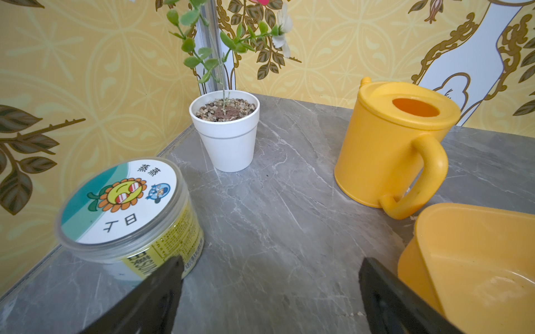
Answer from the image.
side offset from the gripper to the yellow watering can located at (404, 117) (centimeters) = 11.9 to the right
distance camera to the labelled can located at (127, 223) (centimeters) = 12.0
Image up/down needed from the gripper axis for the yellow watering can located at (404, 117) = up
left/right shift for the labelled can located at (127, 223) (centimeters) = 9.1 to the left
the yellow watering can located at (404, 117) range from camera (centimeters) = 16.4
